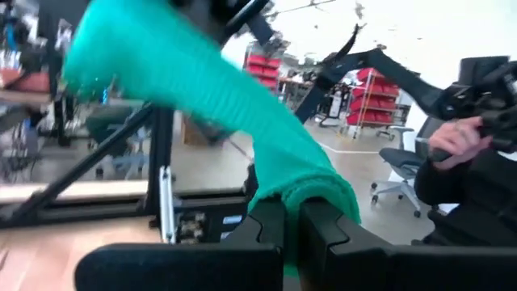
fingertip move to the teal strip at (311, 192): 0.3 in to the right, 0.5 in up, 0.8 in back
